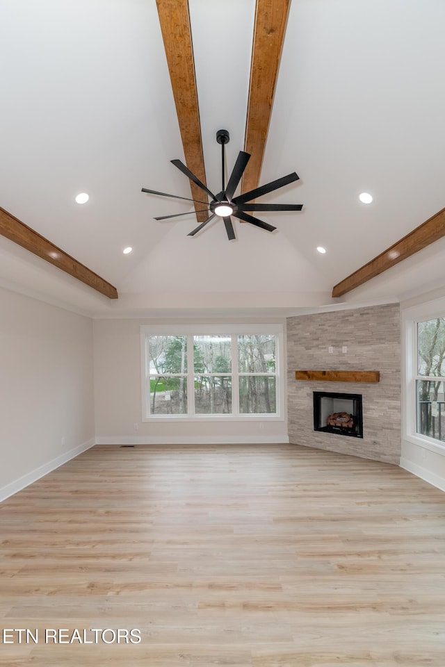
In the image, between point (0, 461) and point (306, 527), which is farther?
point (0, 461)

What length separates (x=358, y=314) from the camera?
638cm

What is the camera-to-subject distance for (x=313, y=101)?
9.69 feet

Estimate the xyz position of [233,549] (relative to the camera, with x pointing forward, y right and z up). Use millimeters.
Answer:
(3312, 95, -1795)

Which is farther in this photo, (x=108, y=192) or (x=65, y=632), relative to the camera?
(x=108, y=192)

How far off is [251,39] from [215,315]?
16.5 feet

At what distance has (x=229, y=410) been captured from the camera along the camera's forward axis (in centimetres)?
745

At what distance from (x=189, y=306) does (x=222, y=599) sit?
4541 mm

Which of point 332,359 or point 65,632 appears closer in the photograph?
point 65,632

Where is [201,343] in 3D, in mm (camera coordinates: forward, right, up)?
(7508, -400, -190)

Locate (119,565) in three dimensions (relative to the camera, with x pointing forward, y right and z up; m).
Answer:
(3.07, -0.79, -1.80)

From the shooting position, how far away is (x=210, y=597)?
105 inches

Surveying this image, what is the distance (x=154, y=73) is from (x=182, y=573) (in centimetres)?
358

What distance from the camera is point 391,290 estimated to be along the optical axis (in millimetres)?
5312

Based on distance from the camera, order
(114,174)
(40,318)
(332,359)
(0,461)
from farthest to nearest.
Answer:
(332,359)
(40,318)
(0,461)
(114,174)

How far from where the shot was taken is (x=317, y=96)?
2.89 metres

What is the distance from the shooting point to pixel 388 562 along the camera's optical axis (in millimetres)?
3076

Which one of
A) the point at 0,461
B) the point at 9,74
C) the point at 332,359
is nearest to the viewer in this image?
the point at 9,74

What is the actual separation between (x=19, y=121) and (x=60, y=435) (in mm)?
4656

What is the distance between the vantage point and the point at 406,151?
3.02m

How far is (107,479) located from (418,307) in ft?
15.5

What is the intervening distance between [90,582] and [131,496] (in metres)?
1.74

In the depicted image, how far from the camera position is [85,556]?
3.23 m
